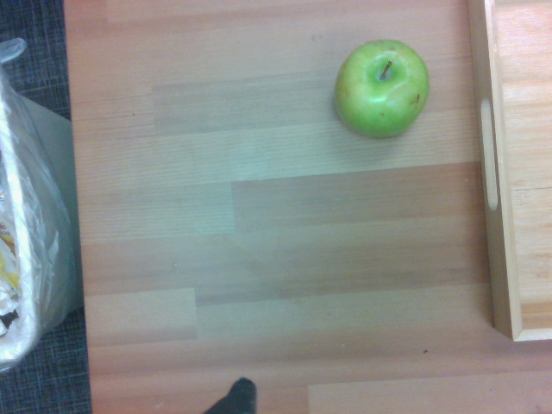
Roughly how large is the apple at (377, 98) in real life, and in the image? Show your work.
Actual size ≈ 7.2 cm
Endpoints: (366, 134), (397, 40)
Apparent size = √((397 − 366)² + (134 − 40)²) = 99 px
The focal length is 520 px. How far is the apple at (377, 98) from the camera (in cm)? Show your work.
Depth = focal length × actual size / apparent size = 520 × 7.2 / 99 = 37.8 cm
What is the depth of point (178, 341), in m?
0.44
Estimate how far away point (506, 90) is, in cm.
43.5
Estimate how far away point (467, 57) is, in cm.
43.9
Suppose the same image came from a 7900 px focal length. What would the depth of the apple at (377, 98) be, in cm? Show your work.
Depth = focal length × actual size / apparent size = 7900 × 7.2 / 99 = 574.5 cm
